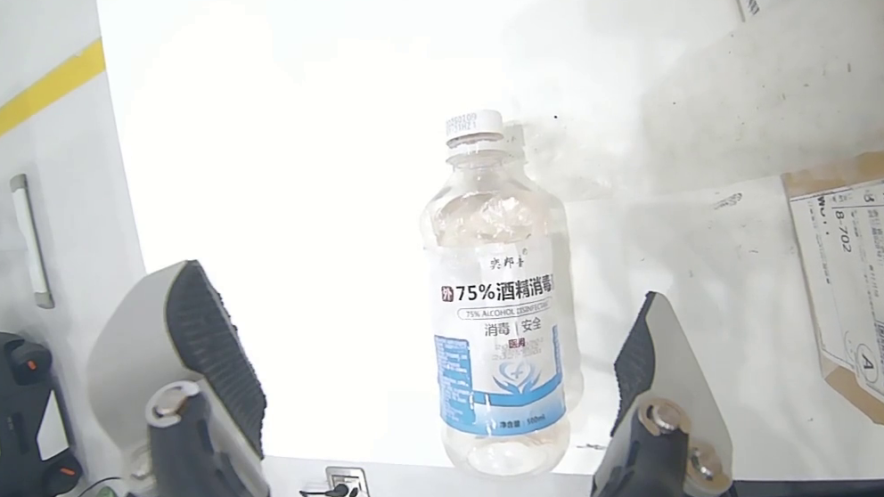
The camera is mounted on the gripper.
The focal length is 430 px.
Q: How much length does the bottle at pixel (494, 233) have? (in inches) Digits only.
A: 6.8
